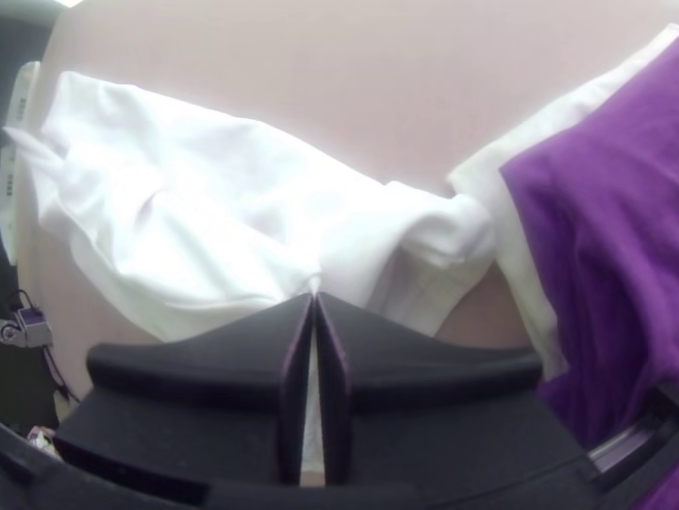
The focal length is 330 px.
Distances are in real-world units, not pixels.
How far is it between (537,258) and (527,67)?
0.373 ft

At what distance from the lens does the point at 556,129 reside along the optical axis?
0.400 feet

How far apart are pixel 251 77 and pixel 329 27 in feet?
0.23

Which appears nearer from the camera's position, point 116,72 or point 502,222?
point 502,222

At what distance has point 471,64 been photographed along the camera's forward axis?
152 mm

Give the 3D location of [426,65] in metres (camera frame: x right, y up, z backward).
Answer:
(0.053, 0.109, -0.162)

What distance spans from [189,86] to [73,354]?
50.2 centimetres

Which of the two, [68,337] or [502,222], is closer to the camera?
[502,222]

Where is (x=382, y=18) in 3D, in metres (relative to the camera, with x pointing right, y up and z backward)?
(0.030, 0.148, -0.165)

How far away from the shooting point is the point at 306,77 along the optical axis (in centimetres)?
19.0

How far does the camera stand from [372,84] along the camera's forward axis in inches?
6.91

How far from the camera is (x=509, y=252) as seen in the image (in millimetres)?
142

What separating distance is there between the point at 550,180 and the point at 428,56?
0.363ft

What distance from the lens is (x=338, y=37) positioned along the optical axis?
0.581 feet

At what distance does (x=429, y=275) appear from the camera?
0.16 meters

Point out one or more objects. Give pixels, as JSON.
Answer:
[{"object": "shirt", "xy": [222, 188]}]

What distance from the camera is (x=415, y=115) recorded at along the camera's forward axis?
17.0 cm

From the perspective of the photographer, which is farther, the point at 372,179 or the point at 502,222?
the point at 372,179
